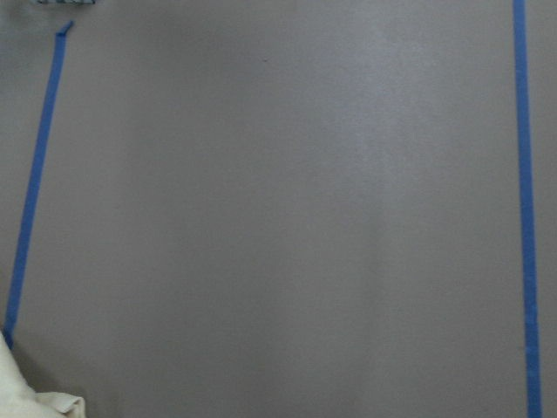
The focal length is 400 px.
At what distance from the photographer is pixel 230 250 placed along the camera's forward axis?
0.315 m

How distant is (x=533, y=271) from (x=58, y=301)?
0.364 m

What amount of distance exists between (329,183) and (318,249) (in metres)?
0.053

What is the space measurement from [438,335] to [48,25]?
1.382 feet

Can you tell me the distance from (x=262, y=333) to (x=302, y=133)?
0.161 meters

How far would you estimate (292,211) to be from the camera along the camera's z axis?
1.047 feet

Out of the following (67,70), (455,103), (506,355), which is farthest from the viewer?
(67,70)

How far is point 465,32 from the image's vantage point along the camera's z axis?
1.126 feet

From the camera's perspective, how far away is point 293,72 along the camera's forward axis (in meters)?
0.343

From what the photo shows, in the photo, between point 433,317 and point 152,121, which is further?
point 152,121

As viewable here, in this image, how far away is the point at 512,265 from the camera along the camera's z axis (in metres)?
0.304

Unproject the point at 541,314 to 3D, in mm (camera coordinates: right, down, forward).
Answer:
(194, 78, 296)

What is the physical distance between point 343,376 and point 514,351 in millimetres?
126

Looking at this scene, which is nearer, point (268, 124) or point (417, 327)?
point (417, 327)

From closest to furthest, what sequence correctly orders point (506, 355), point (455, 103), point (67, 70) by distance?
point (506, 355), point (455, 103), point (67, 70)

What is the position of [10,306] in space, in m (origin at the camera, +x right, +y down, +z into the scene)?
(-0.209, 0.076, 0.314)

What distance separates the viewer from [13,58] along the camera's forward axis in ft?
1.177

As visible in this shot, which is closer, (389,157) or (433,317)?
(433,317)

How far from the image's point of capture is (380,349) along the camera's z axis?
11.59 inches

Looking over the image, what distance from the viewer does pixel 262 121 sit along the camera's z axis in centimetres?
33.6

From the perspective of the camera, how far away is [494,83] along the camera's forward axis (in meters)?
0.333

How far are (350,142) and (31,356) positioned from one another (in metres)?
0.297

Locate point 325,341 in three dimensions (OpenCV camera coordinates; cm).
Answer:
(3.5, 9.7, 29.6)
